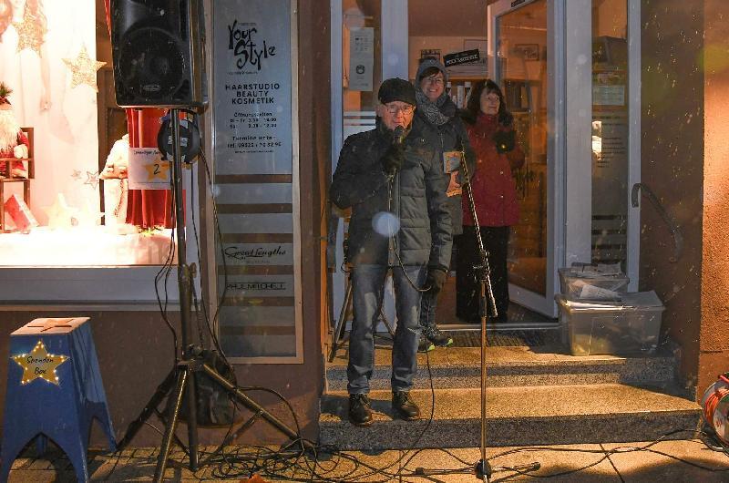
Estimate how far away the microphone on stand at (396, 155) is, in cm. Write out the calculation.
Edges: (400, 125), (391, 178)
Real size ≈ 25.1 cm
Size in pixels = √((400 - 391)² + (178 - 125)²) = 54 px
Focal length ≈ 770 px
Depth = focal length × real size / size in pixels = 770 × 25.1 / 54 = 357.9 cm
